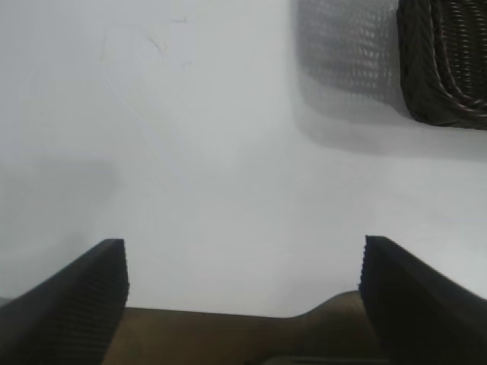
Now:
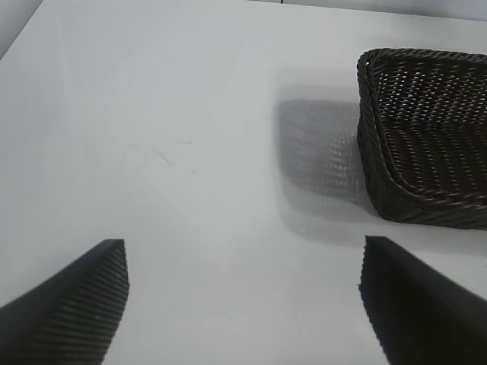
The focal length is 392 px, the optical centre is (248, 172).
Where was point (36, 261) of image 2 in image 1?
[15, 171]
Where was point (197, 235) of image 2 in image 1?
[197, 141]
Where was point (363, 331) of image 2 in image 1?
hidden
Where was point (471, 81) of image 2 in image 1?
out of view
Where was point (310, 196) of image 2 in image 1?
[331, 93]
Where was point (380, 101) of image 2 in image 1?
out of view
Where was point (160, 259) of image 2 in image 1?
[156, 170]
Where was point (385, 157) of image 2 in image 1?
[436, 53]
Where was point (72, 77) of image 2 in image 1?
out of view
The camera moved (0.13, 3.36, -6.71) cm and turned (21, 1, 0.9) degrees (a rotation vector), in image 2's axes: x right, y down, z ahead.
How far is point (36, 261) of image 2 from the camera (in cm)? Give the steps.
Same point in image 1: (15, 171)
Lens distortion: small
With the camera's turn undone = (15, 171) rotated by (-21, -1, -0.9) degrees = (-11, 326)
Parallax in y = 326 - 261 = 65 px
Pixels from centre = 326 - 172 = 154 px
Depth = (focal length · move down - pixels from centre · move ahead) / parallax = (392 · 3.36 - 154 · (-6.71)) / 65 = (1317.12 - (-1033.34)) / 65 = 2350.46 / 65 = 36.2 cm
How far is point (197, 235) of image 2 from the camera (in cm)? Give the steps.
Same point in image 1: (197, 141)
Lens distortion: small
With the camera's turn undone = (197, 141) rotated by (-21, -1, -0.9) degrees = (188, 289)
Parallax in y = 289 - 235 = 54 px
Pixels from centre = 289 - 172 = 117 px
Depth = (focal length · move down - pixels from centre · move ahead) / parallax = (392 · 3.36 - 117 · (-6.71)) / 54 = (1317.12 - (-785.07)) / 54 = 2102.19 / 54 = 38.9 cm
